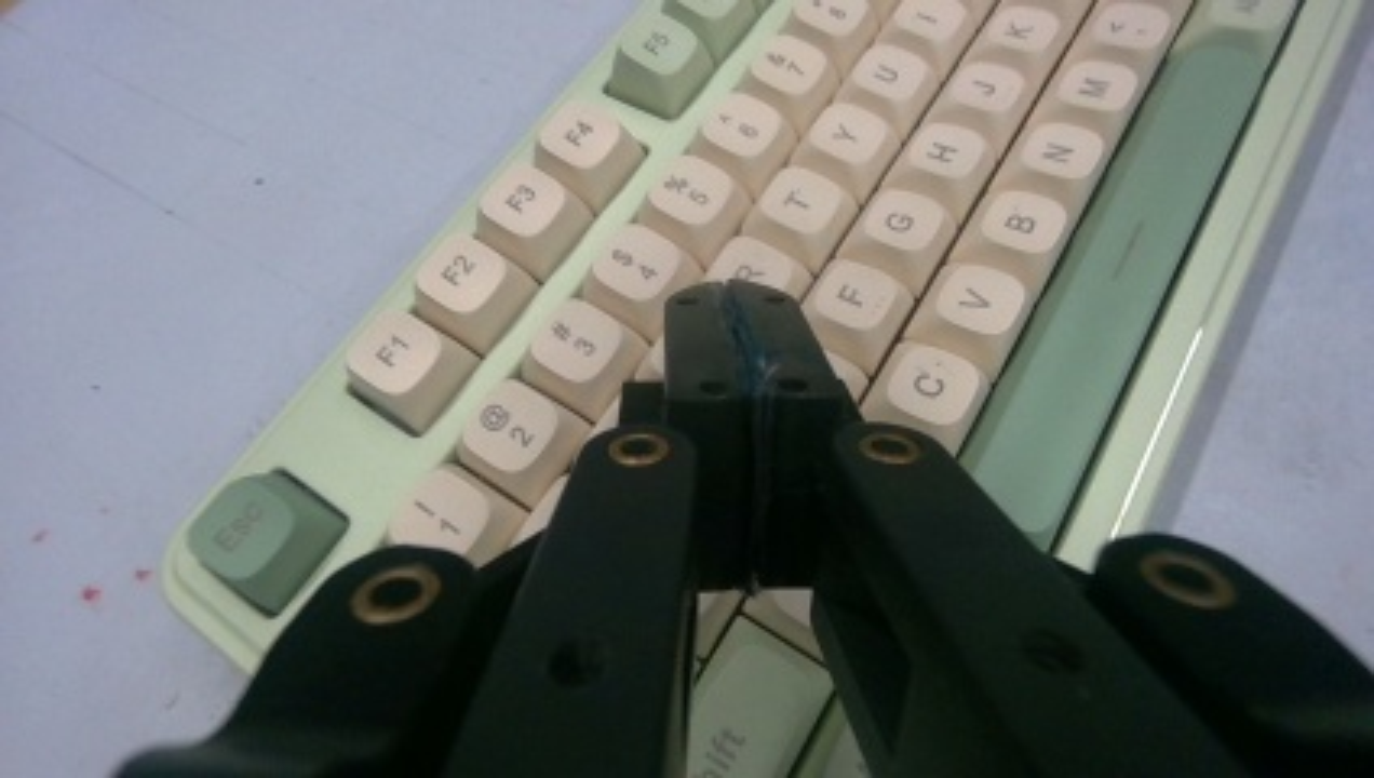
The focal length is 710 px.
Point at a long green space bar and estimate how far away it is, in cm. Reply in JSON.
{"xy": [1119, 277], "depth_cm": 12.2}
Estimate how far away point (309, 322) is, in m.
0.182
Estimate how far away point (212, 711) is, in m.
0.140
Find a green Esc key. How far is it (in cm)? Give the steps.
Position in the image: (260, 536)
Edges: (219, 496), (311, 572)
Size in the image = √((311 − 219)² + (572 − 496)²) = 119 px
True size ≈ 1.9 cm
Distance = focal length × true size ÷ size in the image = 710 × 1.9 ÷ 119 = 11.3 cm
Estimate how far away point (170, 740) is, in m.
0.139
